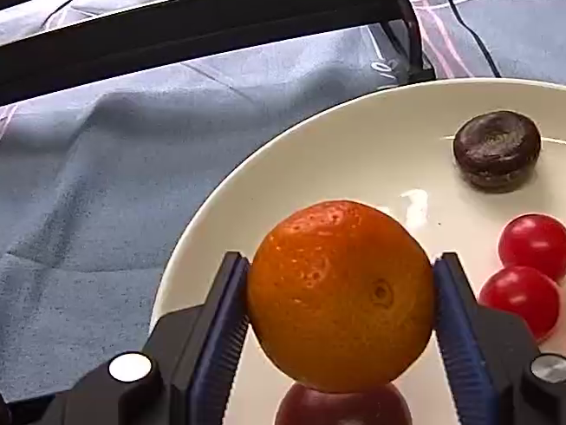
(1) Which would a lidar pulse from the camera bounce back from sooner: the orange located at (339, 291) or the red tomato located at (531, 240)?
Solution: The orange
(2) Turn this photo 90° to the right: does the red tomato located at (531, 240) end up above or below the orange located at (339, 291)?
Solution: Below
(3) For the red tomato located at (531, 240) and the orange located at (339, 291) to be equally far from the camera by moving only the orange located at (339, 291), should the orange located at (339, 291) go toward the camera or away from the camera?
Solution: Away from the camera
